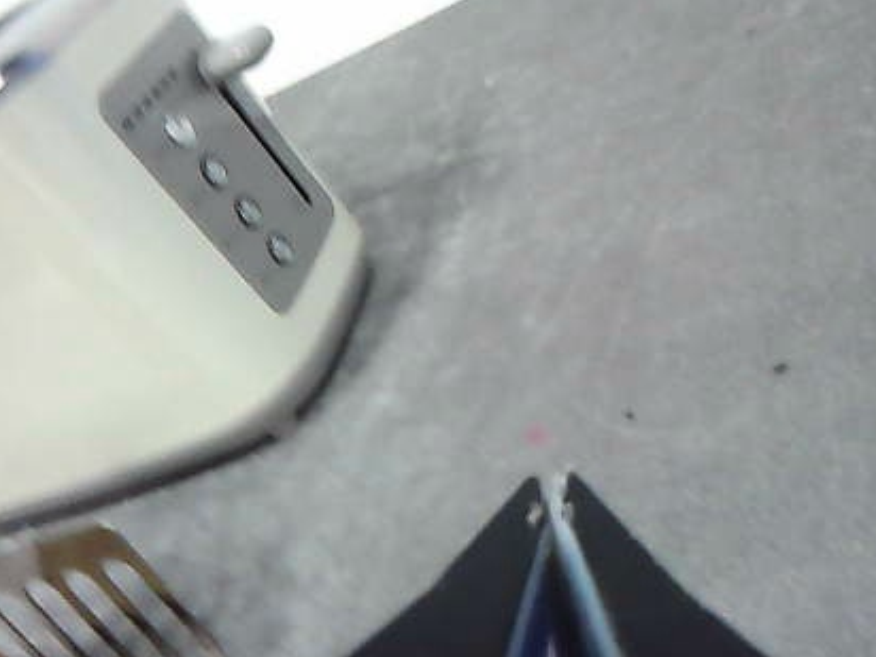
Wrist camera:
The toaster near (58, 298) is on the left or the right of the end effector?
[1] left
[2] right
-> [1] left
Given the gripper's current pointing direction, how far ahead of the fingertips is the toaster near (58, 298)?
[1] 12 centimetres
[2] 3 centimetres
[3] 6 centimetres
[4] 23 centimetres
-> [4] 23 centimetres
